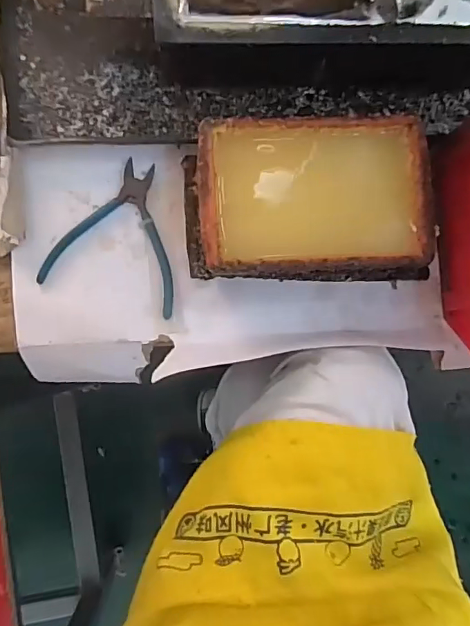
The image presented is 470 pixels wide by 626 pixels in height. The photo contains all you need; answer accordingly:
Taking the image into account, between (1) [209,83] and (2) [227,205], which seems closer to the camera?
(2) [227,205]

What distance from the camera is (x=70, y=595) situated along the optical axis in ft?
3.149

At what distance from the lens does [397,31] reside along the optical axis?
423 millimetres

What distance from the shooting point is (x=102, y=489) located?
3.917 ft

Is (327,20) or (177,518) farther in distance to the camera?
(177,518)

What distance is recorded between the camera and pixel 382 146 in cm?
43.7

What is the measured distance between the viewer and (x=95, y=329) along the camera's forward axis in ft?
1.511

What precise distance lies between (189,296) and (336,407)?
168mm

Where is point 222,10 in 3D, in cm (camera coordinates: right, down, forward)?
(-1.0, -25.5, 41.7)

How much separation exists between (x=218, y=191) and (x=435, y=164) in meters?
0.228

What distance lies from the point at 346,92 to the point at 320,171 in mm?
125

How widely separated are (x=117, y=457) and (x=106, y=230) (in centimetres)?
86.4

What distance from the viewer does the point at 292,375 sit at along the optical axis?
46.1cm

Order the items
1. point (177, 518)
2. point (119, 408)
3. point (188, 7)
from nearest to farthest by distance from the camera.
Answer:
1. point (188, 7)
2. point (177, 518)
3. point (119, 408)

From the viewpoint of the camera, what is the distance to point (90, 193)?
0.474 m

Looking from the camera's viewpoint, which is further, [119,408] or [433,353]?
[119,408]

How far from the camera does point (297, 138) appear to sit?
16.94 inches

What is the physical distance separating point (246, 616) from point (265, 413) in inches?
6.73

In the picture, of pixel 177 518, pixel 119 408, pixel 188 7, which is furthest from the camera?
pixel 119 408

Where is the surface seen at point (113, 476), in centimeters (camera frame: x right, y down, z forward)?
(-29.3, 39.4, 119.4)

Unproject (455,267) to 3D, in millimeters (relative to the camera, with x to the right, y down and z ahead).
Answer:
(214, -45, 481)

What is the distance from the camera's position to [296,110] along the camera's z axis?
0.494 m

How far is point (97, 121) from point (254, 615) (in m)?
0.470
